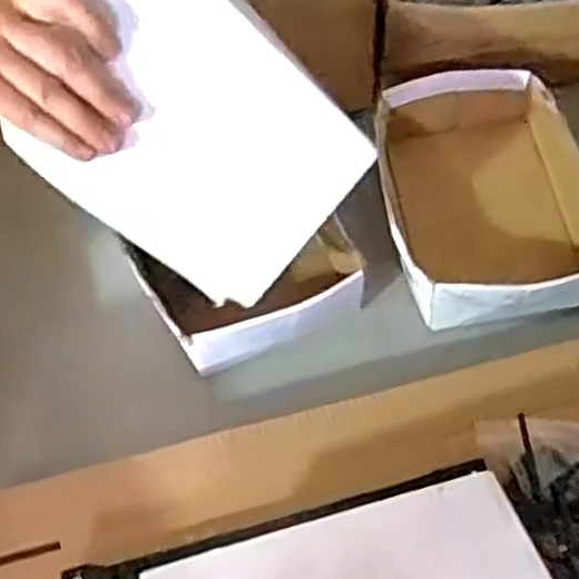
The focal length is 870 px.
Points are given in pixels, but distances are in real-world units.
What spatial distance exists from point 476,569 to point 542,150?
47.5 cm

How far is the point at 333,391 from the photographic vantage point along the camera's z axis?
0.790m

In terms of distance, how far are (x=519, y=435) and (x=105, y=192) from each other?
34.1 cm

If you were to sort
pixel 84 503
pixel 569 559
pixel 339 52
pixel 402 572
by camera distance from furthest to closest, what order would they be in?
pixel 339 52 > pixel 84 503 > pixel 569 559 > pixel 402 572

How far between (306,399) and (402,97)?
11.72 inches

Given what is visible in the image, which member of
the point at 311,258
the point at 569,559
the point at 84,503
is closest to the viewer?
the point at 569,559

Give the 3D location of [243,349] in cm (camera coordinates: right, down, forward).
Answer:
(-3.6, 4.8, 70.3)

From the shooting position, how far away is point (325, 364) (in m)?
0.786

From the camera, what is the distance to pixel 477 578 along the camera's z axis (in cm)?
45.9

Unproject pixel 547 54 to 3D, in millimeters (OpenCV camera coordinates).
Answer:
(267, -244, 885)

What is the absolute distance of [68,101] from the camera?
1.873 ft

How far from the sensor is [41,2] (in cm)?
56.5

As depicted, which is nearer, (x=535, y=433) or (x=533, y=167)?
(x=535, y=433)

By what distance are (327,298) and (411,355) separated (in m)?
0.117

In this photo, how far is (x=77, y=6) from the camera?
572 millimetres

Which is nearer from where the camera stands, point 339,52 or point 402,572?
point 402,572

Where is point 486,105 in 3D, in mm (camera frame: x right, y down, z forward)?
(192, -180, 839)

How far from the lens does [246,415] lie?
0.786m

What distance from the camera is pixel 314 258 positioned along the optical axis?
0.785 m

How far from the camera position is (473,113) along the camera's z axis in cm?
84.4

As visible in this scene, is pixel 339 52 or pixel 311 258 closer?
pixel 311 258

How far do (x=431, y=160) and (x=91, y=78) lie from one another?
1.235 ft

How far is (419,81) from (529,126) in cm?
11.7
